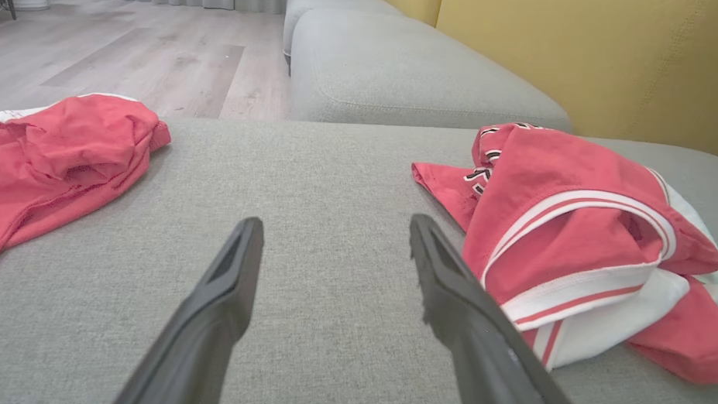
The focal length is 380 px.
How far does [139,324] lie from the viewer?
0.210 metres

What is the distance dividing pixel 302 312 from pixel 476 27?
133.6 centimetres

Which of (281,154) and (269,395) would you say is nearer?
(269,395)

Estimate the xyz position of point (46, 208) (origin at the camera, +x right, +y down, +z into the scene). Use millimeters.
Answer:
(-235, 5, 265)

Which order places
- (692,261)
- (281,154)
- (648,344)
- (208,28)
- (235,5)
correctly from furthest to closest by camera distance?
(235,5) → (208,28) → (281,154) → (692,261) → (648,344)

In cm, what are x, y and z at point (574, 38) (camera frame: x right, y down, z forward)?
(49.3, -37.6, 87.8)

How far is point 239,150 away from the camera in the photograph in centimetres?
38.6

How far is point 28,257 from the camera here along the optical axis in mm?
234

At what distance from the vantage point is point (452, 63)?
0.910 metres

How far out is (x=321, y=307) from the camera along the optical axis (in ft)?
0.778

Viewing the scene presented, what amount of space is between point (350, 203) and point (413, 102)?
45.3cm

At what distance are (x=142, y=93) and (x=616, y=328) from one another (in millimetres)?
1672

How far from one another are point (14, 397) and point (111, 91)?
158.6cm

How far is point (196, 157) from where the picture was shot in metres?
0.364

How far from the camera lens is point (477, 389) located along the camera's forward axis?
0.067 meters

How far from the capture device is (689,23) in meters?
0.652

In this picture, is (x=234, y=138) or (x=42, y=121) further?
(x=234, y=138)

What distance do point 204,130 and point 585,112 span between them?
78.9cm

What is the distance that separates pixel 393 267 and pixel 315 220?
0.074 meters

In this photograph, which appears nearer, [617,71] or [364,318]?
[364,318]

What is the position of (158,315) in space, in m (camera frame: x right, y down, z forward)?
(-0.119, 0.067, 0.216)

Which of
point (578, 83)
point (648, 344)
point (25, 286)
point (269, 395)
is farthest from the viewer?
point (578, 83)

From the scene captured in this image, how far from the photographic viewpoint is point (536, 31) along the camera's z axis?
1.003 metres
